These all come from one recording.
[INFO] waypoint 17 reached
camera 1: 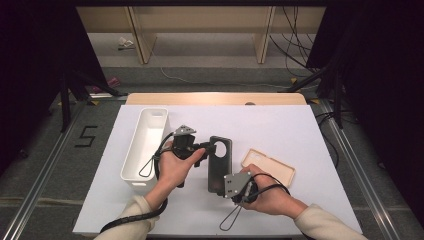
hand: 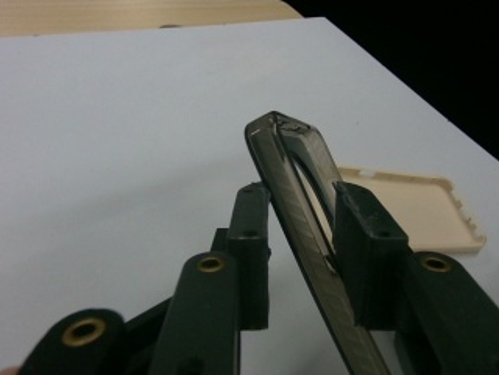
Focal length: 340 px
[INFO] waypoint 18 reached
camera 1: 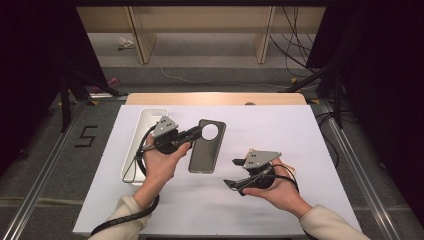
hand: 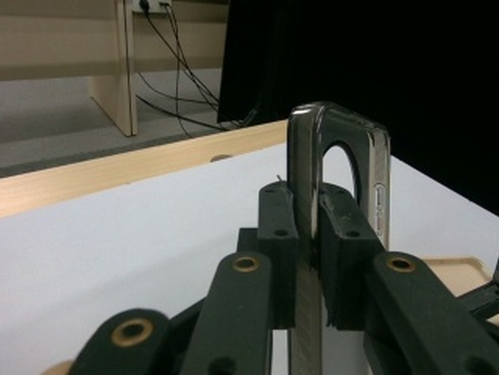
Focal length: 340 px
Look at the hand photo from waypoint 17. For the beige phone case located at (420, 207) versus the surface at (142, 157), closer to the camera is the surface at (142, 157).
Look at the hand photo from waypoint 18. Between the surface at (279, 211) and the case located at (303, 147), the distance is 2.4cm.
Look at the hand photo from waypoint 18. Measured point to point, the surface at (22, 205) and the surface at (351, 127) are 39.1cm apart.
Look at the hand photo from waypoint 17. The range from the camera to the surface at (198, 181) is 25.5cm.
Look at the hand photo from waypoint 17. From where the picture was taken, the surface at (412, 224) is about 28.7cm away.
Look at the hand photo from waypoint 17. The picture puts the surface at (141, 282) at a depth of 19.8cm.
